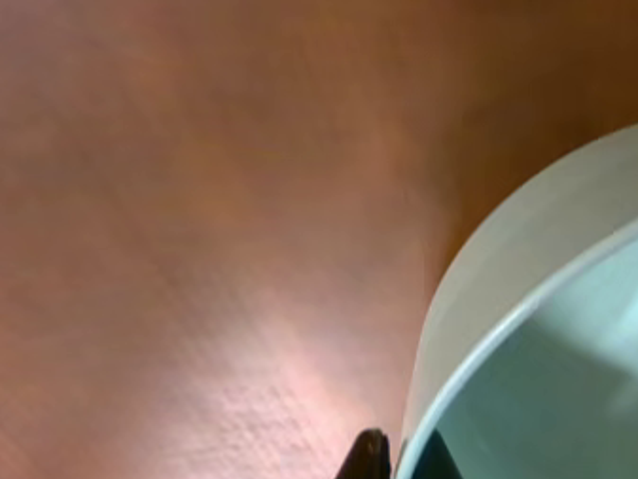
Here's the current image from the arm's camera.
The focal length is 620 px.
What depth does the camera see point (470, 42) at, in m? Around 0.094 m
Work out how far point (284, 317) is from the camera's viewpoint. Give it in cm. Around 12.5 cm
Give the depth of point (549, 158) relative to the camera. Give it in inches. Around 4.0 in
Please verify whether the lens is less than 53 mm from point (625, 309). No
